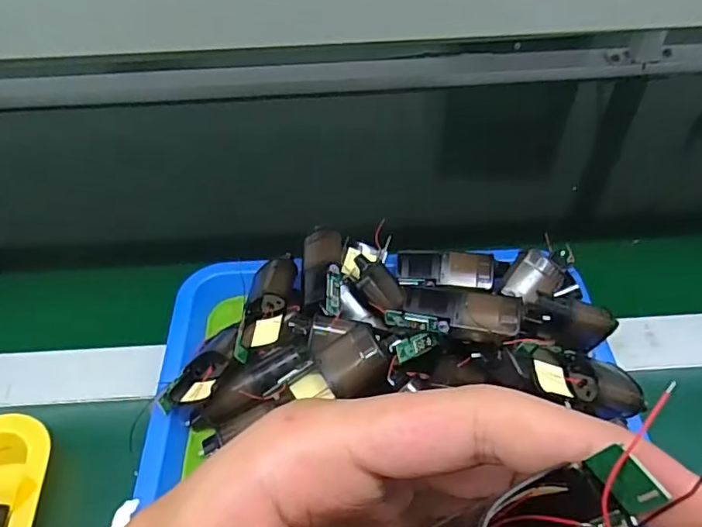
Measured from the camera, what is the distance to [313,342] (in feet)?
1.287

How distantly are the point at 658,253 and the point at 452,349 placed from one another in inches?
19.13

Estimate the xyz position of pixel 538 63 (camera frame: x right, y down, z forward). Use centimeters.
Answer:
(28.5, -30.4, 83.8)

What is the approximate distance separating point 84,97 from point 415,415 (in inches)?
43.36

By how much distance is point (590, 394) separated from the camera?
1.153 feet

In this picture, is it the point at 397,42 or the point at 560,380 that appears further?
the point at 397,42

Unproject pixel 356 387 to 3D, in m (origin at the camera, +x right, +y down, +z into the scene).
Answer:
(0.004, 0.081, 0.360)

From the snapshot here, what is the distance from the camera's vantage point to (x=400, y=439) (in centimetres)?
11.7

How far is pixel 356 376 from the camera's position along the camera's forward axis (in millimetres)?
361

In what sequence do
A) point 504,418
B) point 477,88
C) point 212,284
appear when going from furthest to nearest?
point 477,88 → point 212,284 → point 504,418

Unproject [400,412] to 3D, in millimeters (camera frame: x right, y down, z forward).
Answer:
(11, 32, 119)

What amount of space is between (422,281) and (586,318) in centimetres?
12.4

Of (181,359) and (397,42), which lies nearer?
(181,359)

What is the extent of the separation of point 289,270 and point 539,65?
1.959ft

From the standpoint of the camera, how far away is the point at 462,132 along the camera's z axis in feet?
3.196

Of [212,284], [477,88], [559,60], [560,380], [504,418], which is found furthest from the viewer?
[477,88]

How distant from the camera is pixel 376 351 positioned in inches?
14.43

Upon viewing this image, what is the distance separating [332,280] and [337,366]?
2.99 inches

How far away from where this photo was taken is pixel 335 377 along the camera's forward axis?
1.198ft

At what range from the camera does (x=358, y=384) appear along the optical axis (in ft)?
1.182

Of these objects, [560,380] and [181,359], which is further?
[181,359]

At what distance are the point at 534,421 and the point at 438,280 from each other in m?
0.329

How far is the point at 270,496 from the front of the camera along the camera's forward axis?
0.393 ft
